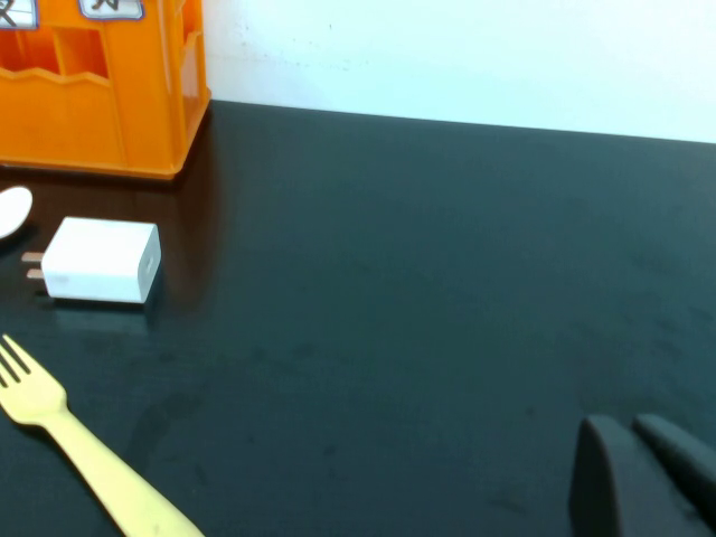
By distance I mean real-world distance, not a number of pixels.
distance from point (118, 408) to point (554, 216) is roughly 0.343 m
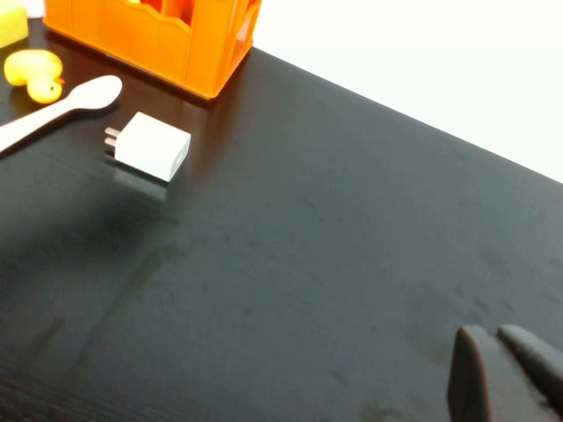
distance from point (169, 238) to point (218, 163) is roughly 0.112 m
